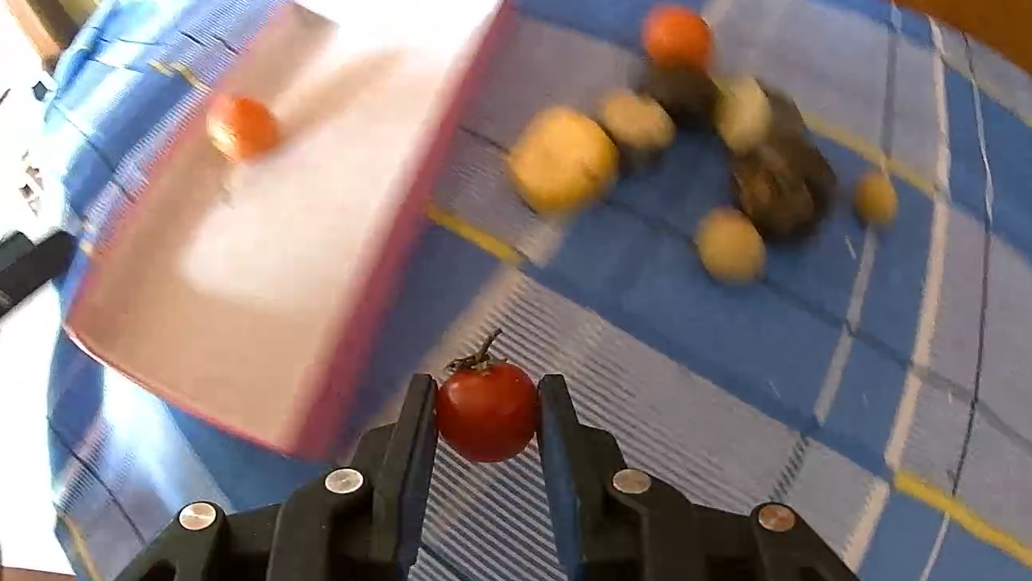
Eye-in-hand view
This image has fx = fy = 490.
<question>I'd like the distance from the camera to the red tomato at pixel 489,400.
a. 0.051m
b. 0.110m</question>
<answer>b</answer>
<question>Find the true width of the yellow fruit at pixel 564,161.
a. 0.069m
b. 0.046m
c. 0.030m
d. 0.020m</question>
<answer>b</answer>
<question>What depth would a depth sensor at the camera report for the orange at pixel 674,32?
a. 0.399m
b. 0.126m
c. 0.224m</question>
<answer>c</answer>
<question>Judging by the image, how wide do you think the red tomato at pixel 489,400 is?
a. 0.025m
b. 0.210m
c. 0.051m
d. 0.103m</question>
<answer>a</answer>
